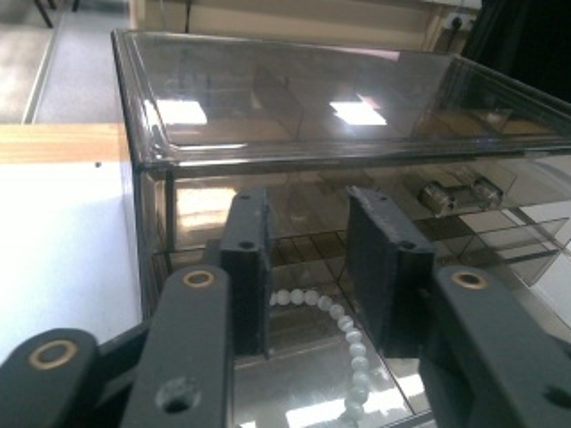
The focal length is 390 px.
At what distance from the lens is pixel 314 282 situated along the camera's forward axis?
0.160m

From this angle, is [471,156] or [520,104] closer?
[471,156]

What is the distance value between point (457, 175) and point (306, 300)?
3.02 inches

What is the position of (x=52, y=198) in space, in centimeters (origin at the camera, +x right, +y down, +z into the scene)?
(-14.7, -1.0, 23.7)

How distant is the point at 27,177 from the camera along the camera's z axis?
248mm

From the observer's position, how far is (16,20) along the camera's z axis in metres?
2.692

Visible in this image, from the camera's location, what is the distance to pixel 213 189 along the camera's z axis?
0.106 meters

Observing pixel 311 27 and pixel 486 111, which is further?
pixel 311 27

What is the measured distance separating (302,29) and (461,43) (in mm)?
624

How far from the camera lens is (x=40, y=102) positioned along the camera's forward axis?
1758 millimetres

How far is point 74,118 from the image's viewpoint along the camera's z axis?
5.541ft

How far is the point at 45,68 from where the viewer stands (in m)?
2.082

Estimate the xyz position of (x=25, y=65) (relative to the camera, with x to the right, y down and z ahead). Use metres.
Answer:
(-1.431, -0.822, 2.060)

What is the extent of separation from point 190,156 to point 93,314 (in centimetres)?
11.8

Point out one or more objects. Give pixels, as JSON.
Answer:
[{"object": "white bead string", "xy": [345, 327]}]

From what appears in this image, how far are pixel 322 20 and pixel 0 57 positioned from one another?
188.5 centimetres

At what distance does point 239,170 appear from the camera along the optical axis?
0.101 meters

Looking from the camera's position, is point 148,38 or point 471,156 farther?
point 148,38
